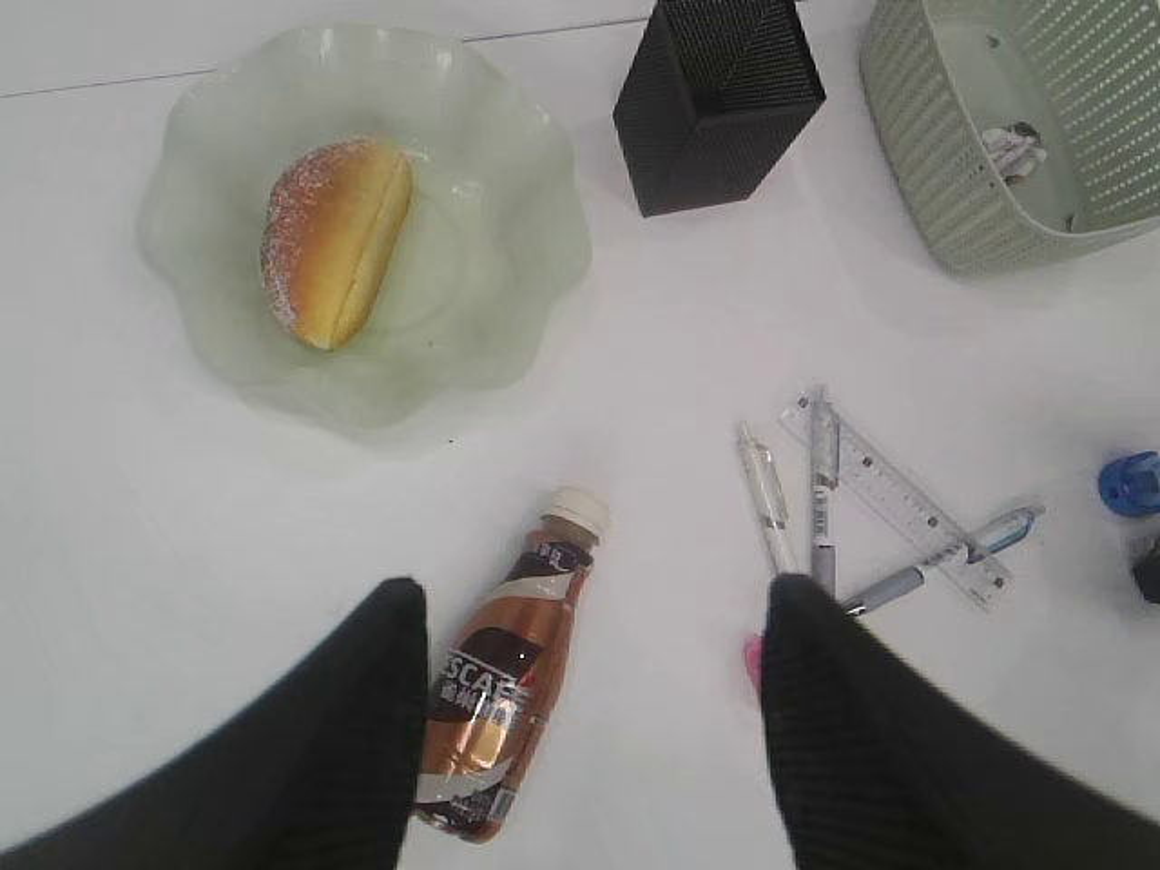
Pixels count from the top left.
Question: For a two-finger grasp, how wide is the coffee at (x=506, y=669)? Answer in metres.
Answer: 0.053 m

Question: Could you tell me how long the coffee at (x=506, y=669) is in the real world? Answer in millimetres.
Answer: 163 mm

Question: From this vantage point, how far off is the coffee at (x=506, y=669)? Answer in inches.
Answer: 16.0 in

